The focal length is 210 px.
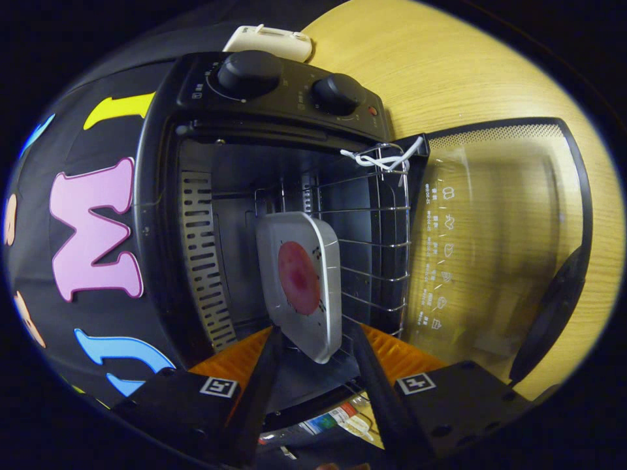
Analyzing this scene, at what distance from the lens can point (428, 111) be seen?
110 millimetres

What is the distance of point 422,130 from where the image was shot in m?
0.120

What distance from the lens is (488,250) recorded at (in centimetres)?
9.4

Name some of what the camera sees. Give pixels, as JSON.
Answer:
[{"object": "white tray", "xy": [300, 281]}]

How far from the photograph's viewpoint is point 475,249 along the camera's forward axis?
10.1cm

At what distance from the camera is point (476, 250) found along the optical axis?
0.101 metres

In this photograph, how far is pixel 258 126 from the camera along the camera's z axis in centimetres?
9.6

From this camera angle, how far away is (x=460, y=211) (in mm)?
108
